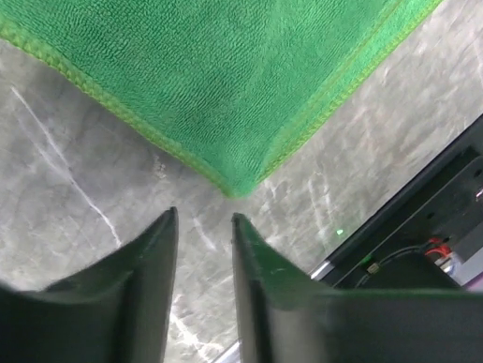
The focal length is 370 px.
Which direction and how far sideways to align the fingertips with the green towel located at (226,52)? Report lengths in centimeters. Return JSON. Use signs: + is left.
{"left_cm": -0.8}
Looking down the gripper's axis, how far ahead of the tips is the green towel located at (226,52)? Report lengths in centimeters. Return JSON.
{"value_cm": 4.6}
